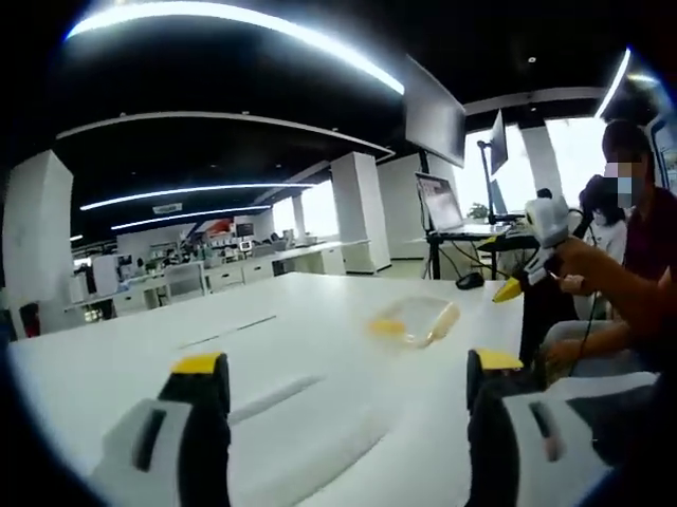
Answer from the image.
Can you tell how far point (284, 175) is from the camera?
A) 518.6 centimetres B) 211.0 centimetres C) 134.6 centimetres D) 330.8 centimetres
A
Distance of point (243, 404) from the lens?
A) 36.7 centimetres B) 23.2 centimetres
B
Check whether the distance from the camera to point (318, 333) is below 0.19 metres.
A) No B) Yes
A
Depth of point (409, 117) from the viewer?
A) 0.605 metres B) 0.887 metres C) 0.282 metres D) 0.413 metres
A
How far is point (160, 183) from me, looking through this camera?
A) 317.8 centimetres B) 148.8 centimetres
A
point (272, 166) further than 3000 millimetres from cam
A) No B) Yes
B
